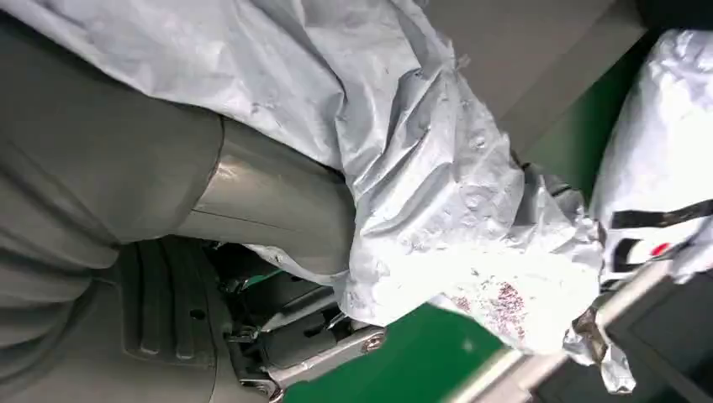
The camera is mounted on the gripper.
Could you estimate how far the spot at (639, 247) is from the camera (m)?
Depth: 0.378 meters.

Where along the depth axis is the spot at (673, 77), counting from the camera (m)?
Around 0.293 meters.

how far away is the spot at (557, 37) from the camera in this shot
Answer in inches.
10.0 inches.

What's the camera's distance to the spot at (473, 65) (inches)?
The spot at (473, 65) sits about 9.6 inches away.

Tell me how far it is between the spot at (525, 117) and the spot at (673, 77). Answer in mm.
Somewhere around 132 millimeters.

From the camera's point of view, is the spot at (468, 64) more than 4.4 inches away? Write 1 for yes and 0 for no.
1

